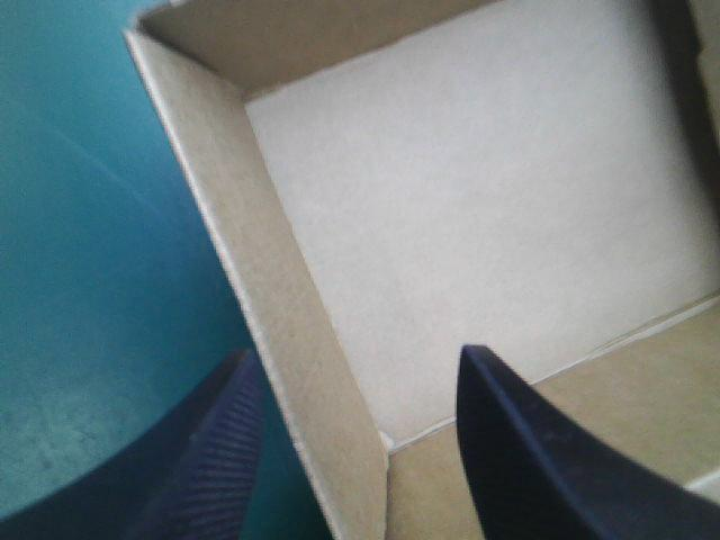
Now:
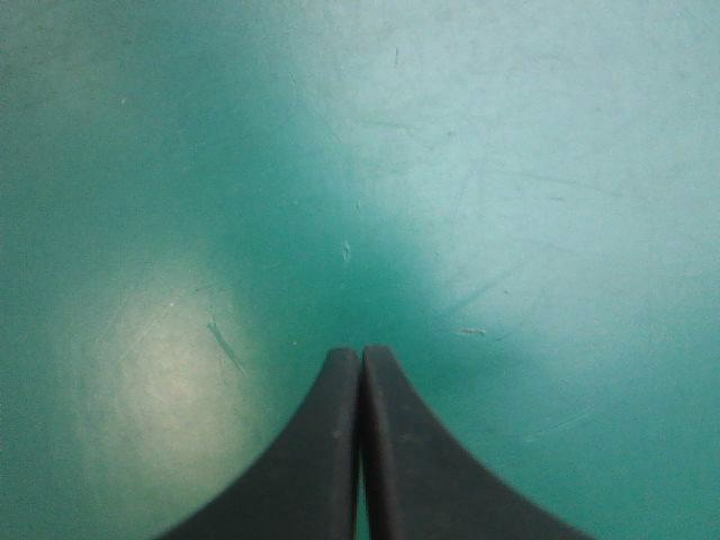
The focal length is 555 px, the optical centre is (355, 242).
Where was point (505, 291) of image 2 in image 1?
out of view
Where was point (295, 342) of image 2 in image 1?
out of view
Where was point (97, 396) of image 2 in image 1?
out of view
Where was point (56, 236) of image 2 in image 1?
out of view
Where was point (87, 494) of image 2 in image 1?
out of view
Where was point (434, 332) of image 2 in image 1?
out of view
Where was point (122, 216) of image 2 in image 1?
out of view
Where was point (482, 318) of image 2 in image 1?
out of view
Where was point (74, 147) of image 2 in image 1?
out of view
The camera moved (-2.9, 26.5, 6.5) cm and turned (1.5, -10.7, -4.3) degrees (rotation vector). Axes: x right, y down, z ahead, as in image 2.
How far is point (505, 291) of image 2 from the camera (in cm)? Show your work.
In image 1: out of view, so can't triangulate
Depth by eye ~ 19.2 cm
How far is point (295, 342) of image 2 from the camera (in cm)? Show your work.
In image 1: out of view, so can't triangulate
Depth by eye ~ 19.6 cm
